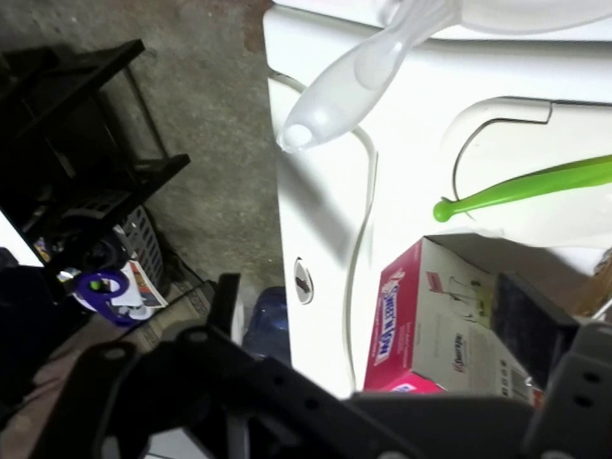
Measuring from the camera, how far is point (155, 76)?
1.399m

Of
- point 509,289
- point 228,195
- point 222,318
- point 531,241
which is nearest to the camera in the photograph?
point 222,318

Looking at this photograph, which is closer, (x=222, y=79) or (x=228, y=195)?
(x=222, y=79)

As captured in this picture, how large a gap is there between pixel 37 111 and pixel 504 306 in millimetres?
1721

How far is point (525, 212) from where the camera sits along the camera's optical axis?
393 mm

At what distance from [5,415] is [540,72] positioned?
1.957 metres

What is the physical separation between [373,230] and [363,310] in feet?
0.402

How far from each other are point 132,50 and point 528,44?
124.6cm

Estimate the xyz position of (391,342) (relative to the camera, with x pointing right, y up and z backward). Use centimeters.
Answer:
(6.9, -9.2, -38.3)

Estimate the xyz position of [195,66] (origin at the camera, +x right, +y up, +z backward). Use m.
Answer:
(-0.323, 0.474, -1.349)

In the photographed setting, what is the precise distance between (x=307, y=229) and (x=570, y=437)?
0.469 meters

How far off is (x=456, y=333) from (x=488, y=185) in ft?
0.395

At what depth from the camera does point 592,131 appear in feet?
1.115

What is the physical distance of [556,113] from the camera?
33.5 cm

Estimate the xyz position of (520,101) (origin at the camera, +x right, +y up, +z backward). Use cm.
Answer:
(15.0, 9.0, -33.7)

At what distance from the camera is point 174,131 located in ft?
5.007

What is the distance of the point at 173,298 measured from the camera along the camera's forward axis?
2017mm

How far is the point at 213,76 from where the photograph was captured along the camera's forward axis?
1355 mm

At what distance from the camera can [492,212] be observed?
400 millimetres

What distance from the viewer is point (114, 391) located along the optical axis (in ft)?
0.303

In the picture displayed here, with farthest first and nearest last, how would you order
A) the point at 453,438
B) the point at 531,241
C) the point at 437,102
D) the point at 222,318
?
the point at 531,241, the point at 437,102, the point at 222,318, the point at 453,438

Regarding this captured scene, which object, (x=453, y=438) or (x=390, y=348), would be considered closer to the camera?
(x=453, y=438)

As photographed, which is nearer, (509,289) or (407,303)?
(509,289)
